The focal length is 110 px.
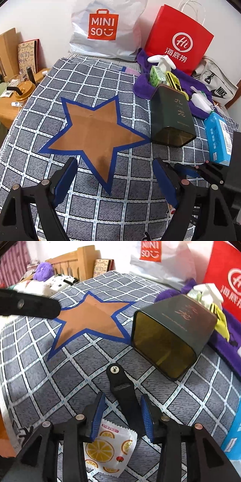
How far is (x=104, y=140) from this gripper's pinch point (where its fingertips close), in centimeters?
7.1

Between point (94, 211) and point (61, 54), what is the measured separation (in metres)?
0.680

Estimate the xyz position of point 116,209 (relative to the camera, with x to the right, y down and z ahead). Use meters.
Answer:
(-0.005, 0.135, 0.135)

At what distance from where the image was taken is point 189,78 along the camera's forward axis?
0.409m

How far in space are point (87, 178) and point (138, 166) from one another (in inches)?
3.42

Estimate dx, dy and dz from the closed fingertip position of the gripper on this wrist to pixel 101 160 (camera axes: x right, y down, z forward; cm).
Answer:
(-2.4, 1.9, 4.6)

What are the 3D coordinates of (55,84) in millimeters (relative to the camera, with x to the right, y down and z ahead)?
(-155, -90, 235)

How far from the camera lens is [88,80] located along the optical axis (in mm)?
274

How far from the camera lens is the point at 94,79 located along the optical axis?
0.279 m

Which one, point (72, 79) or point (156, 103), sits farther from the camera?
point (72, 79)

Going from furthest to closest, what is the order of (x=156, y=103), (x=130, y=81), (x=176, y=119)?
(x=130, y=81) → (x=156, y=103) → (x=176, y=119)

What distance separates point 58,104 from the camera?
207 mm

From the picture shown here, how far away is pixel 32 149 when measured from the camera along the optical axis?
5.63 inches

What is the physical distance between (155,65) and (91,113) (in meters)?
0.283

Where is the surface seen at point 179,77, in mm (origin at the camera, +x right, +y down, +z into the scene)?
(250, -183, 413)

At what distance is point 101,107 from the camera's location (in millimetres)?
233

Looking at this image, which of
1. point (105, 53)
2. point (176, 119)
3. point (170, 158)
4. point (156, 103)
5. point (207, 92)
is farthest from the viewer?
point (207, 92)

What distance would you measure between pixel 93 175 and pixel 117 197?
53 mm

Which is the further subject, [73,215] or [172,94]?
[172,94]

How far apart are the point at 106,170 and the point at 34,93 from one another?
8.91 inches

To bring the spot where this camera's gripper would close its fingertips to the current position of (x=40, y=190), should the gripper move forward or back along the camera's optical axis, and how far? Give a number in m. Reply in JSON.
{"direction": "back", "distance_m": 0.079}

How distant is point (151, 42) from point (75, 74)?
0.299 m

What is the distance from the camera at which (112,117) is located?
0.226 metres

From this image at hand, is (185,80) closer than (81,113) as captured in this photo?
No

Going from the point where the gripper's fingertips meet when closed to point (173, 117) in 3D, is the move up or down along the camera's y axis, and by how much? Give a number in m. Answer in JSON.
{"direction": "up", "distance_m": 0.051}

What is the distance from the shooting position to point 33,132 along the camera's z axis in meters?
0.158

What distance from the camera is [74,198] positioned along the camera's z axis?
0.417ft
